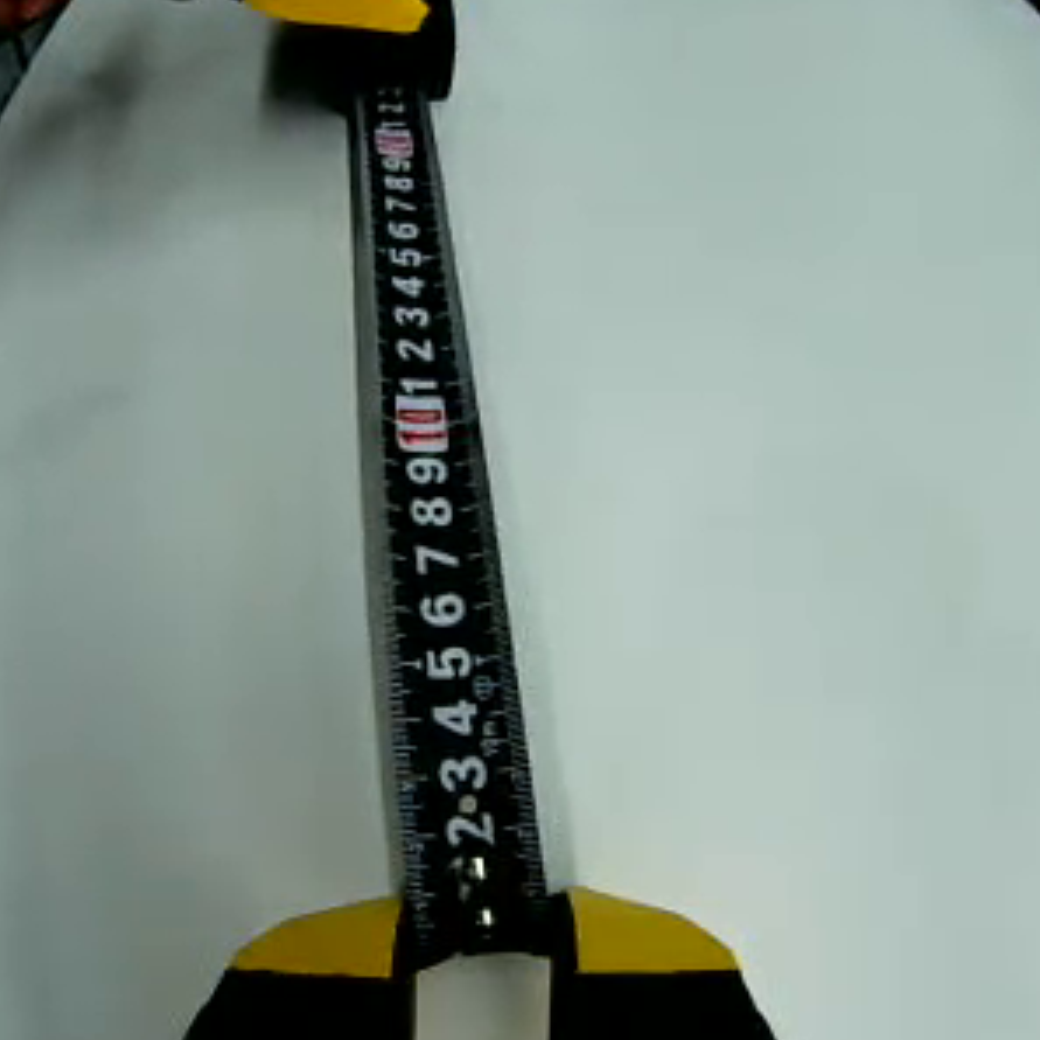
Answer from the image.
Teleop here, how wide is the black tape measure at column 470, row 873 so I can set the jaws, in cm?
Around 2.0 centimeters.

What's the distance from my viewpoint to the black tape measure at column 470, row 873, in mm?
Around 106 millimeters.

